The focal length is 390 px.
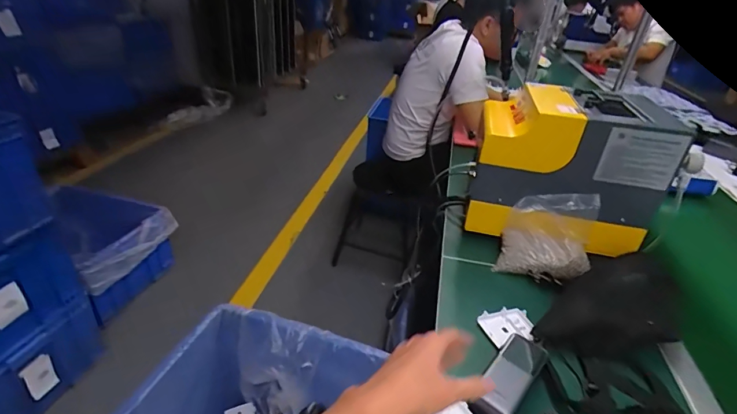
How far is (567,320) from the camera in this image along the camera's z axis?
577 mm

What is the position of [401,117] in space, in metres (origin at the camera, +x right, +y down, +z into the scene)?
(0.113, -0.306, 1.341)

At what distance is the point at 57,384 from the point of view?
1.104m

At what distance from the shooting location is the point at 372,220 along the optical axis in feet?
5.607

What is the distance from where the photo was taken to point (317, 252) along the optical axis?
1778mm

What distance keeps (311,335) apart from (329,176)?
1.743 m

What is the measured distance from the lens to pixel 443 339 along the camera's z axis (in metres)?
0.422

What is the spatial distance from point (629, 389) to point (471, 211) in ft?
1.248

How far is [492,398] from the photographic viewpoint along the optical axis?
0.464 meters

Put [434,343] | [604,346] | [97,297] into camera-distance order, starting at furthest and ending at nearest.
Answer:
[97,297] > [604,346] > [434,343]

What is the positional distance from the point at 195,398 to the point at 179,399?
31 mm

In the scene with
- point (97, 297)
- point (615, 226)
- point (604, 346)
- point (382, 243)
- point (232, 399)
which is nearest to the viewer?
point (604, 346)

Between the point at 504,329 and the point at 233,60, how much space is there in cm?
253.9

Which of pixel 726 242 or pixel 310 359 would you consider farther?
pixel 726 242

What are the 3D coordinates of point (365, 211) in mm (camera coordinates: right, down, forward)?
(-14, 19, 1697)

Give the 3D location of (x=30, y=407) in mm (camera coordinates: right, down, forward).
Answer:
(-894, 533, 1043)

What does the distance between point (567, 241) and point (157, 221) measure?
137.6cm

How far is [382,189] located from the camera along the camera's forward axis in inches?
63.00

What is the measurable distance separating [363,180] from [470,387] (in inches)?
50.04

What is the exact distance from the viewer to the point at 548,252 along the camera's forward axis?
69.8 cm

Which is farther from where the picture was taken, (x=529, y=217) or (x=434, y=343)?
(x=529, y=217)

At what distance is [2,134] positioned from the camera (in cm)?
84.5
